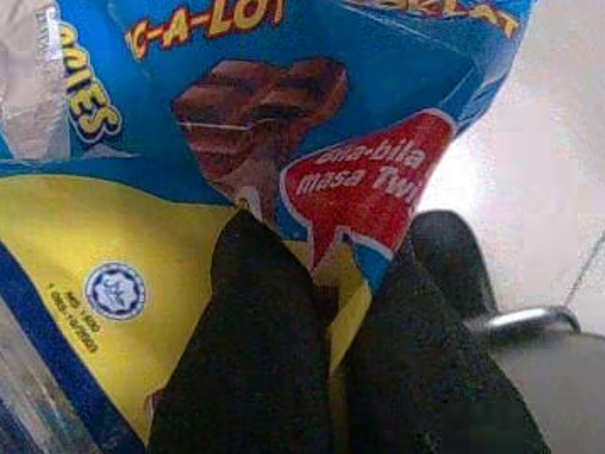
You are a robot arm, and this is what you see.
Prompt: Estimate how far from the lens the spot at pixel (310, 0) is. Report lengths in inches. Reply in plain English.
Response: Measured from the camera, the spot at pixel (310, 0) is 4.0 inches away.

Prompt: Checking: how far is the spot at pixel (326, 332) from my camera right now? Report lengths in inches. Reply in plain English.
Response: Seen from the camera, the spot at pixel (326, 332) lies at a depth of 2.8 inches.

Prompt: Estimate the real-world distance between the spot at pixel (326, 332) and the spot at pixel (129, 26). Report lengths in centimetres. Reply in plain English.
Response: The 3D distance between the spot at pixel (326, 332) and the spot at pixel (129, 26) comes to 6.9 centimetres.

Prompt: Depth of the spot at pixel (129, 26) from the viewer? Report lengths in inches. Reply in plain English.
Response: The distance between the lens and the spot at pixel (129, 26) is 4.5 inches.

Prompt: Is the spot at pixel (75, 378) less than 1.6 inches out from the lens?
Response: no

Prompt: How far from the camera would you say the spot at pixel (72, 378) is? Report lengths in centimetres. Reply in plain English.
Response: The depth of the spot at pixel (72, 378) is 9.6 centimetres.

